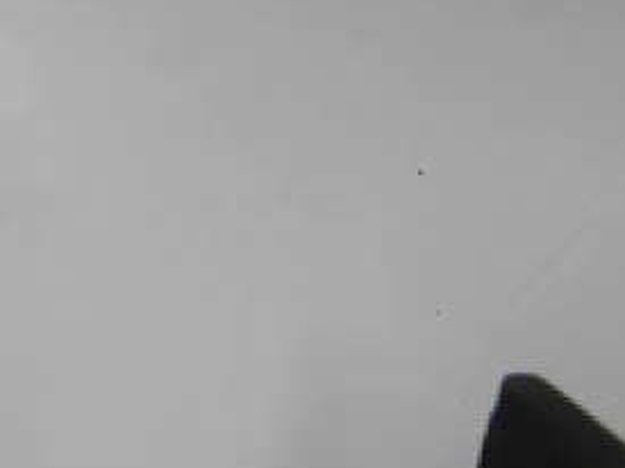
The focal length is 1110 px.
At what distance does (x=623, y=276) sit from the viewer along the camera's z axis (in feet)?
1.210

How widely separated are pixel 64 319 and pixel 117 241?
0.097 feet

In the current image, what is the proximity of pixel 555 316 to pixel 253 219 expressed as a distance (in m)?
0.101

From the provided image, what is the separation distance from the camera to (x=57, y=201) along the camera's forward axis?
0.350 metres

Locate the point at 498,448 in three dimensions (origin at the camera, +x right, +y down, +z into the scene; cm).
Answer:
(1.9, 2.2, 11.5)

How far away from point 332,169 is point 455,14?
0.209 ft

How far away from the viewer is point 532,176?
0.367 meters

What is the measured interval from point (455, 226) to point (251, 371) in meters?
0.080

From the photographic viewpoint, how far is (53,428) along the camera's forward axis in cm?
34.6

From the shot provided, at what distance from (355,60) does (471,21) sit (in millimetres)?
39

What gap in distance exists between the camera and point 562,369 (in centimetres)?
36.5

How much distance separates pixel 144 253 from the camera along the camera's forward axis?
0.352 metres

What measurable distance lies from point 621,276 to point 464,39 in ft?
0.298

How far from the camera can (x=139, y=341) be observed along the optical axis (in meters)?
0.350

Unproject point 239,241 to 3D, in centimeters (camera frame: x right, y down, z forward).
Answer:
(-2.3, 0.3, 35.5)

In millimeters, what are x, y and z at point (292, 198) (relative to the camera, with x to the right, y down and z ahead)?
(-7, -11, 358)

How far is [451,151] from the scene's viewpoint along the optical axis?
36.4 cm

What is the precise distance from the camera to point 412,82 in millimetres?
364
